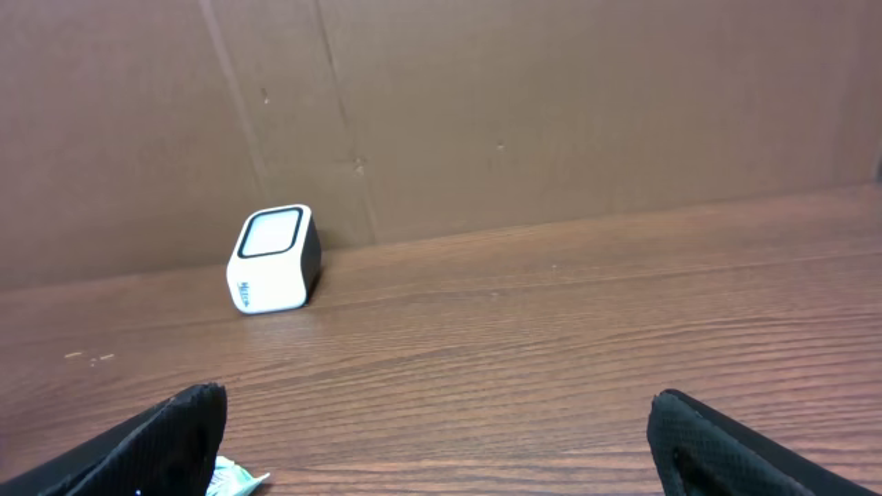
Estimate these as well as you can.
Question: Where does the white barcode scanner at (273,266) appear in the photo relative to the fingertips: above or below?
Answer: Above

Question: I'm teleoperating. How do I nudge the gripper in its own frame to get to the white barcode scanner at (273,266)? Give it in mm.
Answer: Left by 187 mm, down by 159 mm, forward by 376 mm

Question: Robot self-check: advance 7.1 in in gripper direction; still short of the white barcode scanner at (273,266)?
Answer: Yes

